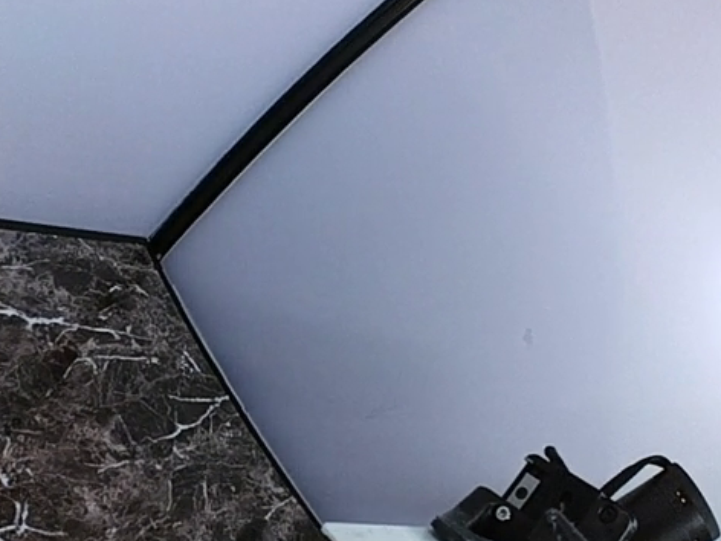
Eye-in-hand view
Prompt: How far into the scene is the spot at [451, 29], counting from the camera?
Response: Maybe 728 mm.

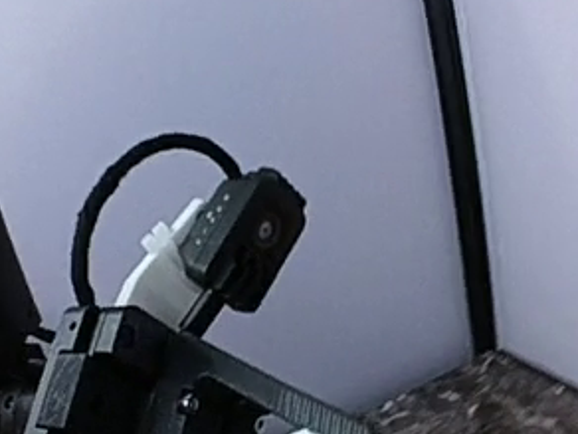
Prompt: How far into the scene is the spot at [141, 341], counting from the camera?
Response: Maybe 223 mm.

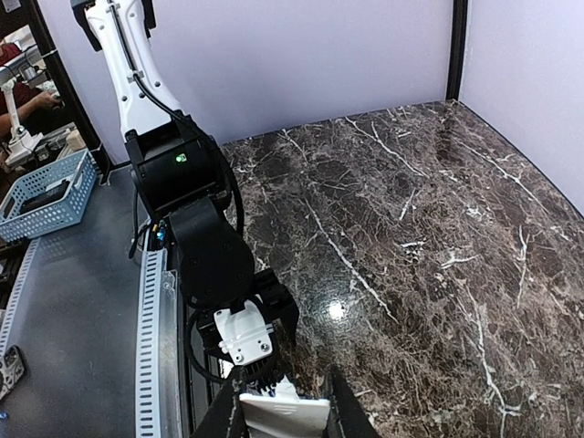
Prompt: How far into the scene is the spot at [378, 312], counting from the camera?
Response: Maybe 395 mm.

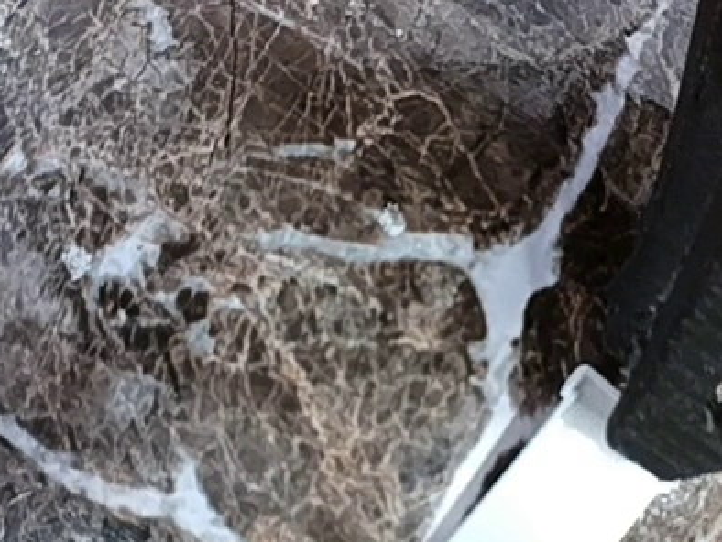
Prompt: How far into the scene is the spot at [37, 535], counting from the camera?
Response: Maybe 92 mm.

